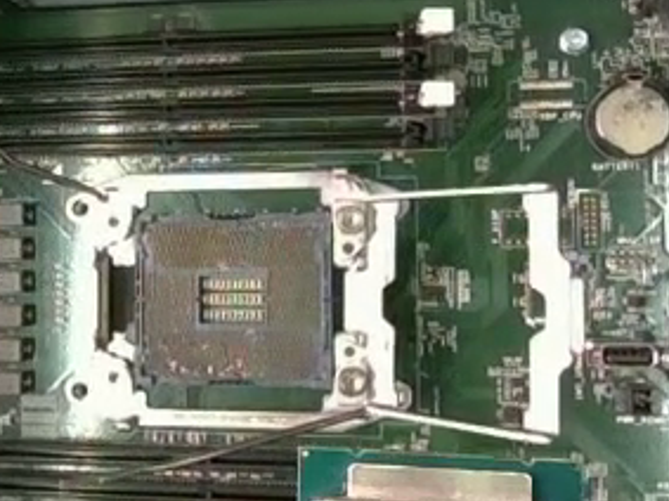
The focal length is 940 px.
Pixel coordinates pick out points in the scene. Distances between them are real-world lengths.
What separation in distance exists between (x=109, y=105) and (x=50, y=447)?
10.3 cm

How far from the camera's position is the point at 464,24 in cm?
27.1

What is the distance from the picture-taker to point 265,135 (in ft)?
0.882

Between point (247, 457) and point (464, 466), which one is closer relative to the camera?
point (464, 466)

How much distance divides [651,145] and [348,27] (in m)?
0.087

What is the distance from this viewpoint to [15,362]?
0.270m

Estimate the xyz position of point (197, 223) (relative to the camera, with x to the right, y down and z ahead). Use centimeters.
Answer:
(-4.0, -0.8, 27.0)

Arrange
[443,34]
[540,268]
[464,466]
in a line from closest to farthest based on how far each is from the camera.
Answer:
[464,466]
[540,268]
[443,34]

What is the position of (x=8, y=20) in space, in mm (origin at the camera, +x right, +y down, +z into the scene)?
(-98, -70, 270)

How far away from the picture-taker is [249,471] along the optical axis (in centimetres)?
26.8

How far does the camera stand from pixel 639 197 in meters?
0.269

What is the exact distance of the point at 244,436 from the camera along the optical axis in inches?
10.58

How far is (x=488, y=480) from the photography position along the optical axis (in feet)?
0.513

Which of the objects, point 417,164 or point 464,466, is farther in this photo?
point 417,164

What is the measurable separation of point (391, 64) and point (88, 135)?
9.0 centimetres

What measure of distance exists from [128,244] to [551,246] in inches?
4.69

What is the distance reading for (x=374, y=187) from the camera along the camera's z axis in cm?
26.8

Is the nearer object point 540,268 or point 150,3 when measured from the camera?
point 540,268

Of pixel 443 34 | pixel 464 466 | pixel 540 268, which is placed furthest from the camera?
pixel 443 34

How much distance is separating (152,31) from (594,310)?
14.7 centimetres

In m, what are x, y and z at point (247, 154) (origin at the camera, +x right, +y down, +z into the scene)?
(-0.026, -0.028, 0.271)

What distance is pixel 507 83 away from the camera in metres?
0.271
